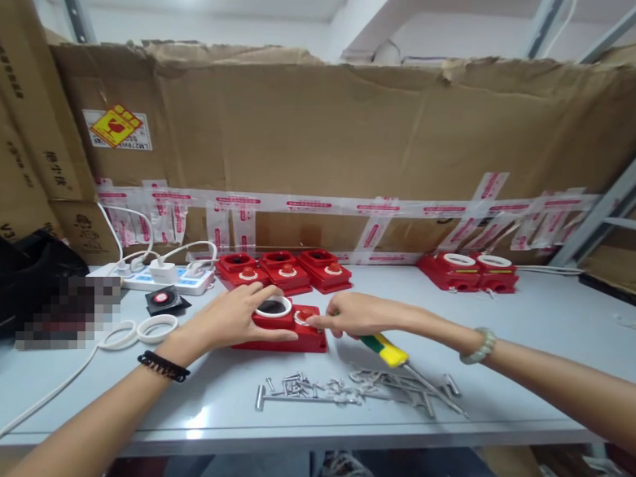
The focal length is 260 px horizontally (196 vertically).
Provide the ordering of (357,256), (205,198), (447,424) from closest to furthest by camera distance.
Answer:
1. (447,424)
2. (205,198)
3. (357,256)

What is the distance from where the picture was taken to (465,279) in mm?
550

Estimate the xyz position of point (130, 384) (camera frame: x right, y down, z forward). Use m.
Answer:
(-0.169, 0.175, 0.200)

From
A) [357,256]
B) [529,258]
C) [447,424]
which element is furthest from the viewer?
[529,258]

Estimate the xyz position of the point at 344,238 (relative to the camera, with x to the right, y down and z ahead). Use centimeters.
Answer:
(5.4, 0.1, 56.6)

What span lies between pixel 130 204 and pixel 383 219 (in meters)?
0.497

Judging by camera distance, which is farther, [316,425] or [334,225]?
[334,225]

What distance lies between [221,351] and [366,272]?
38.2 centimetres

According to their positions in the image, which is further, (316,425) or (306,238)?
(306,238)

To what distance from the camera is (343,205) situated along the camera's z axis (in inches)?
19.75

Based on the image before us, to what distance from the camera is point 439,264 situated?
1.850 ft

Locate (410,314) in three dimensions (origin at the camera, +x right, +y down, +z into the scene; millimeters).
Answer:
(84, 94, 248)

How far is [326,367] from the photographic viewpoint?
31.0 cm

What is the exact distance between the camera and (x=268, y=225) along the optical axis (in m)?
0.508

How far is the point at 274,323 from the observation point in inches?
11.94

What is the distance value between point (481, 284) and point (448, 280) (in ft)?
0.221

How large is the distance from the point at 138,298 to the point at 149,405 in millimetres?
279

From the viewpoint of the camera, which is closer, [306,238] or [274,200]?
[274,200]

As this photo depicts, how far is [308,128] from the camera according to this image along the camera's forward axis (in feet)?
1.388

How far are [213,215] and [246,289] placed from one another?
23.9 cm

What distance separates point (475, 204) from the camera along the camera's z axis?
22.00 inches

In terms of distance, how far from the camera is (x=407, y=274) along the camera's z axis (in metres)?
0.607

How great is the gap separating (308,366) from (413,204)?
1.349 ft
